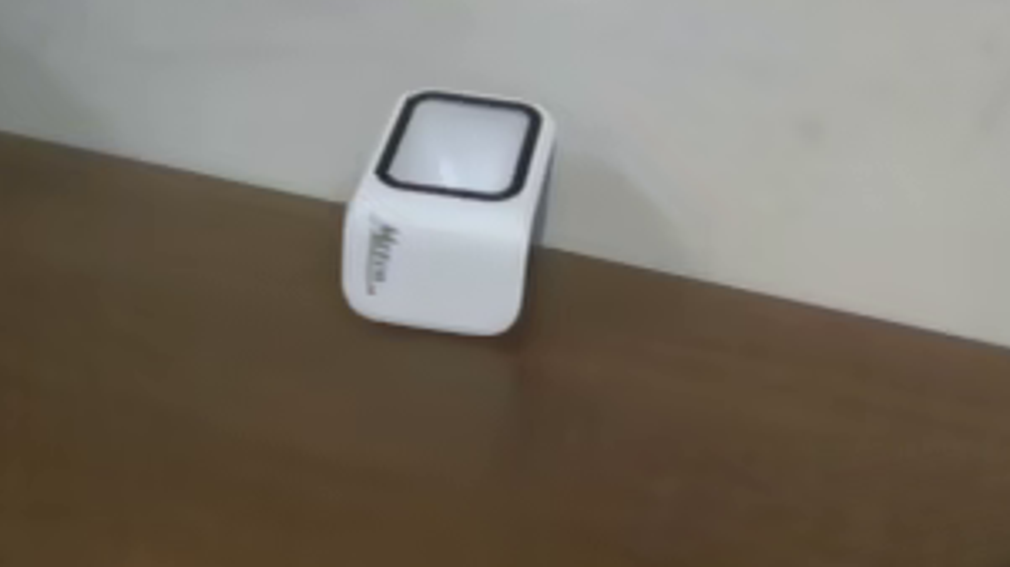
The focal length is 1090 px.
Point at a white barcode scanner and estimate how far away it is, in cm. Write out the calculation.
Position in the image: (447, 196)
Edges: (357, 192), (535, 228)
Size in pixels = sqrt((535 - 357)^2 + (228 - 192)^2) = 182 px
Real size: about 8.8 cm
Distance from the camera = focal length * real size / size in pixels = 1090 * 8.8 / 182 = 52.7 cm
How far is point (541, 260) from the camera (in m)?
0.642
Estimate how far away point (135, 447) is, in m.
0.431
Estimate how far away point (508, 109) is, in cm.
59.1
